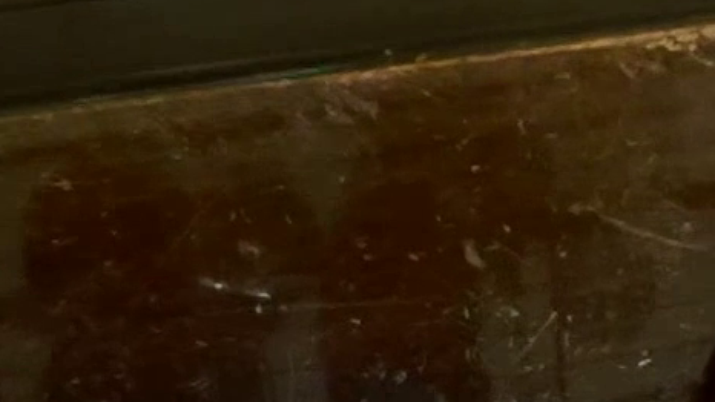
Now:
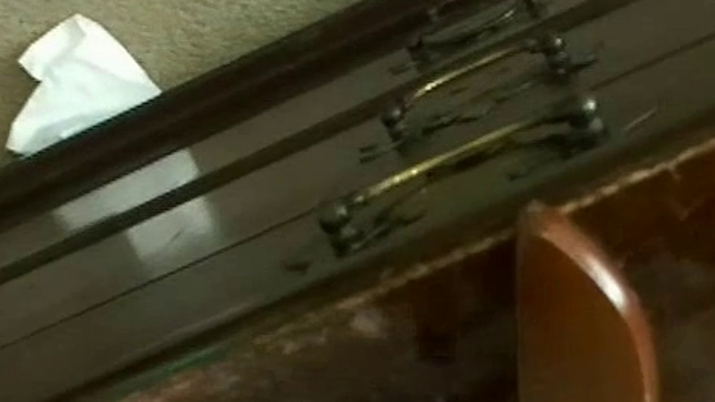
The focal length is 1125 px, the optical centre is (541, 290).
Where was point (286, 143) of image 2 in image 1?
out of view
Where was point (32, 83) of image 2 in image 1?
out of view
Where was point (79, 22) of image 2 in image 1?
out of view
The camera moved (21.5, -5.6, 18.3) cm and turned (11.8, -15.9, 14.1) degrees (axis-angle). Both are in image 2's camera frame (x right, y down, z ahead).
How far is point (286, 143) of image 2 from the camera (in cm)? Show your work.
In image 1: out of view, so can't triangulate
Depth by eye ≈ 50.3 cm
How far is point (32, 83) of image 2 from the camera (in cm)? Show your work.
In image 1: out of view, so can't triangulate
Depth by eye ≈ 93.3 cm
